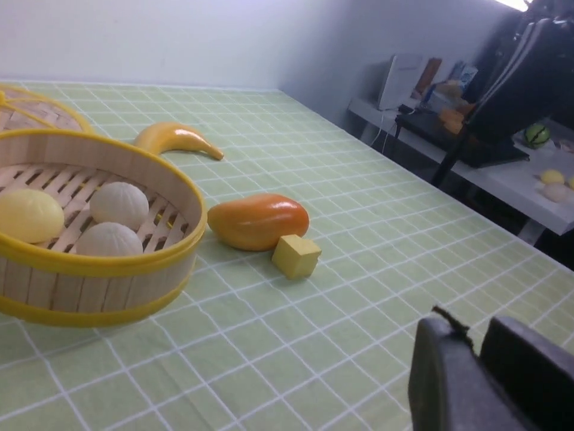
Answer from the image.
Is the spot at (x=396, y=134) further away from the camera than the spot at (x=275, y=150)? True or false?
True.
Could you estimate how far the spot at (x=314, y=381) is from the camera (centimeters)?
48.5
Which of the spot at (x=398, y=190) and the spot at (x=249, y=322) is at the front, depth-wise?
spot at (x=249, y=322)
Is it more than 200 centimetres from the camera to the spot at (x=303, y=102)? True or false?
False.
